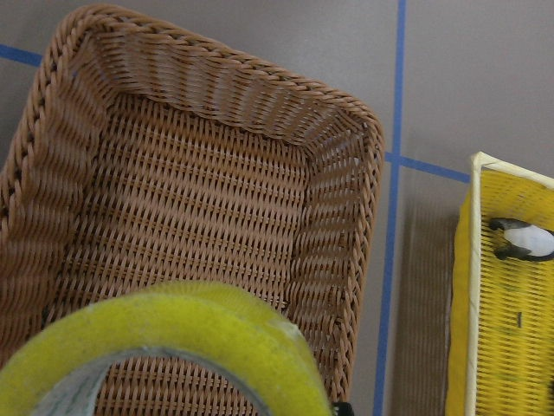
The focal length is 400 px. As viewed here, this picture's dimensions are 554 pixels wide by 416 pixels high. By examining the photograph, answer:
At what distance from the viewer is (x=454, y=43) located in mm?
459

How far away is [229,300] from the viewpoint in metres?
0.12

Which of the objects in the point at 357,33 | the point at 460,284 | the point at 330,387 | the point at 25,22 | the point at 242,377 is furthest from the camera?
the point at 357,33

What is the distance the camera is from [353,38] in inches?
16.15

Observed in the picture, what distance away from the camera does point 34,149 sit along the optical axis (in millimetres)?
240

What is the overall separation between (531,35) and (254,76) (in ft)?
1.38

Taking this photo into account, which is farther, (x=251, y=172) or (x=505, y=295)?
(x=505, y=295)

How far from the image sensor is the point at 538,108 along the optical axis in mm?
496

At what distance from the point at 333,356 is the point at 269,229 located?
0.12 m

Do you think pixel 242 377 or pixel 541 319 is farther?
pixel 541 319

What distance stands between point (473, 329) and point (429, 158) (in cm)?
17.8

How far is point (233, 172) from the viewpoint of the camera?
0.34m

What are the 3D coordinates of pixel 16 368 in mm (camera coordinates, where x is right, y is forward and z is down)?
(-76, 117, 47)

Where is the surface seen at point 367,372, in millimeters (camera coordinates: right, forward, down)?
(82, 365, 147)

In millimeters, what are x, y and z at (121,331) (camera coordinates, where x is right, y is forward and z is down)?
(-44, 114, 34)

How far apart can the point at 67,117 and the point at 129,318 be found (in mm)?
206

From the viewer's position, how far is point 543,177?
38.9 cm

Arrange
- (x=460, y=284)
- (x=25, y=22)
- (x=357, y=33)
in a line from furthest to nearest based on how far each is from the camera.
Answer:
(x=357, y=33) → (x=460, y=284) → (x=25, y=22)

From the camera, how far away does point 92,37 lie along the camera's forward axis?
270mm

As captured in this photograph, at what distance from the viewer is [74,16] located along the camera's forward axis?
25.6 cm

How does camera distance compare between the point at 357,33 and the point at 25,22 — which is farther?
the point at 357,33

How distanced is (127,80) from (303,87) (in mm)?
134

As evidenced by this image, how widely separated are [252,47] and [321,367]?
280mm
